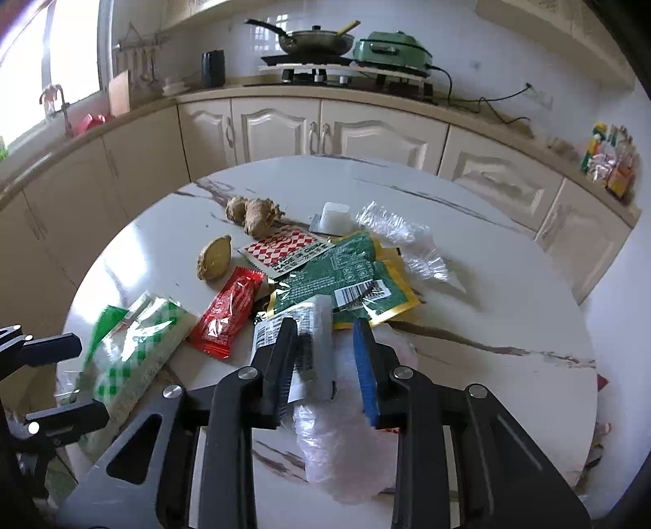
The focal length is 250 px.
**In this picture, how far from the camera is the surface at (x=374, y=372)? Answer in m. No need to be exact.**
0.08m

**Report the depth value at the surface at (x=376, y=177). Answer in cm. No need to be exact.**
35cm

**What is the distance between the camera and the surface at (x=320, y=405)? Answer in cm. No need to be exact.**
10cm

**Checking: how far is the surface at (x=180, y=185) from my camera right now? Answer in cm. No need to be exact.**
117cm

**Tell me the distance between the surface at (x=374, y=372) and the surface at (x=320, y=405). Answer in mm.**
36mm

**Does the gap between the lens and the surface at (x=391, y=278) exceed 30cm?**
no

